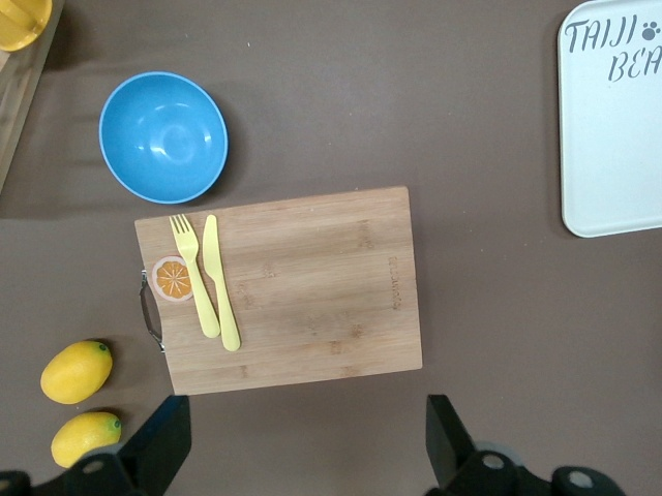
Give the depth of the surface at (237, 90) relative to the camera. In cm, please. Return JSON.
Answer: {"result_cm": 45.5}
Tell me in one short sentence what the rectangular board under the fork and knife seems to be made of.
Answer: It seems to be made of wood or bamboo.
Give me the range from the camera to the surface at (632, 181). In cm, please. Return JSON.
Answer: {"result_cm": 47.9}
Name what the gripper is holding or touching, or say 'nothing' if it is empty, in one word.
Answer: Nothing
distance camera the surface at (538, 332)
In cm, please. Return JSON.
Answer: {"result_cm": 52.2}
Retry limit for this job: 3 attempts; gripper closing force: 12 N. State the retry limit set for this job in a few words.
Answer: 3 attempts
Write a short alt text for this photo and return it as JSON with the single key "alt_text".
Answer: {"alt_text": "Top-down view of a gray table with a cutting board, yellow fork and knife, a blue bowl, two lemons and a white tray."}
